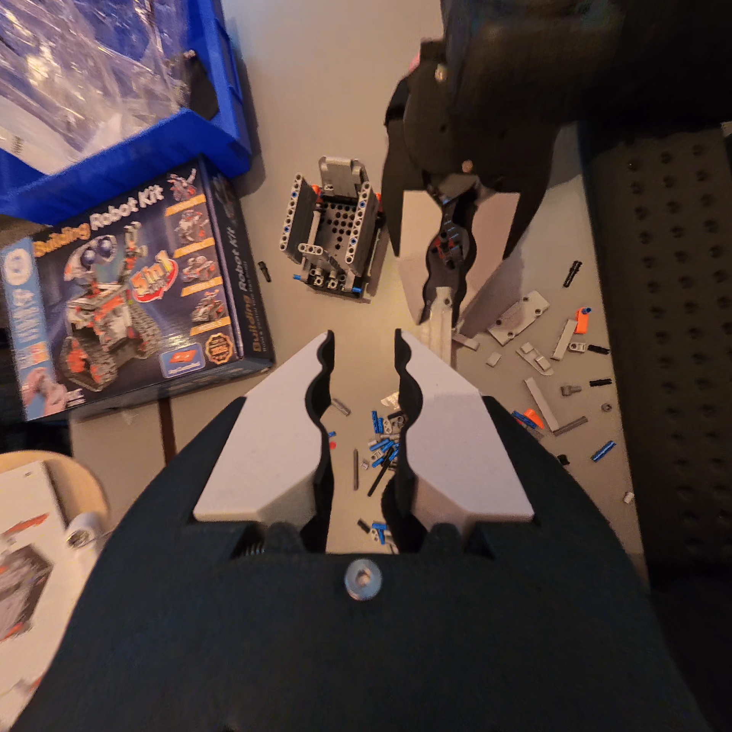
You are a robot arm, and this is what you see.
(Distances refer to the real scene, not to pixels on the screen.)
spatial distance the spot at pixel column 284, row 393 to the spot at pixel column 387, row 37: 43.7cm
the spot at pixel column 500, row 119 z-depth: 9.7cm
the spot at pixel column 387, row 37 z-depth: 33.2cm
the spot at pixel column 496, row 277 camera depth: 30.7cm
